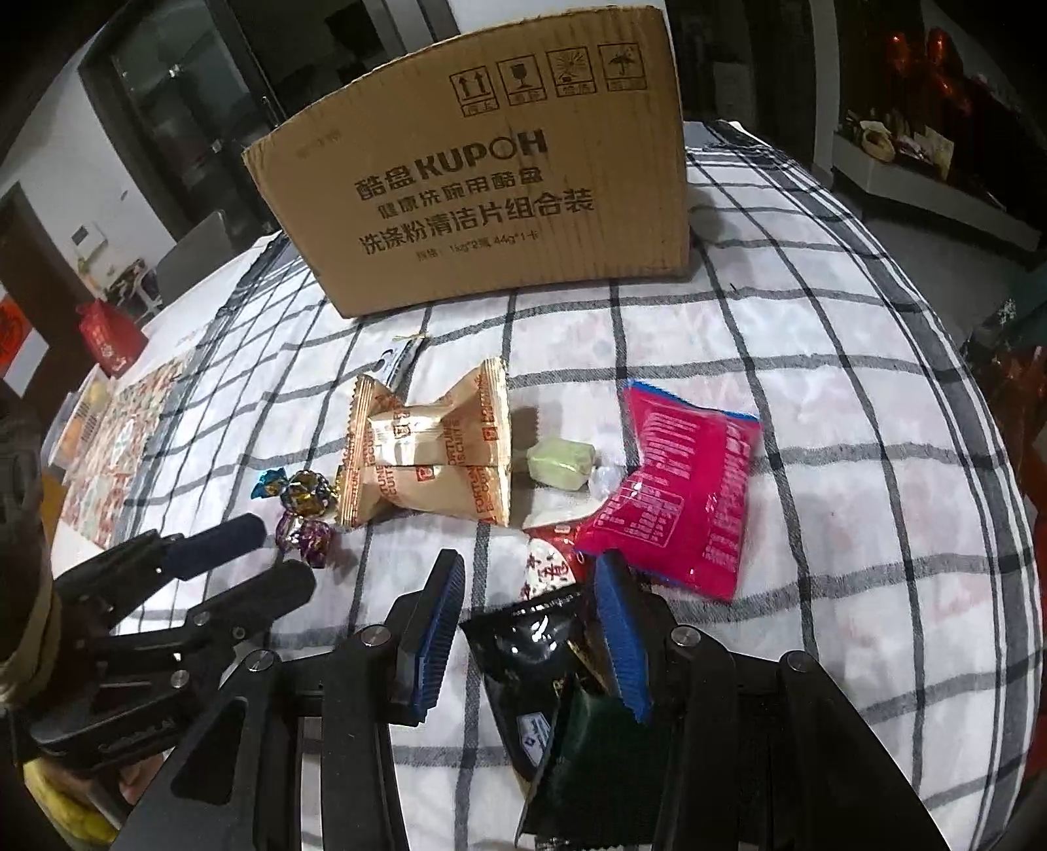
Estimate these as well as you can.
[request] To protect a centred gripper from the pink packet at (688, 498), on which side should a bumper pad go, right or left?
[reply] Right.
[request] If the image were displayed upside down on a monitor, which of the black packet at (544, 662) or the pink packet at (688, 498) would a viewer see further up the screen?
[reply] The black packet.
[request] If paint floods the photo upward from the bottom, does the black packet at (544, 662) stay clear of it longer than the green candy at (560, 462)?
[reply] No.
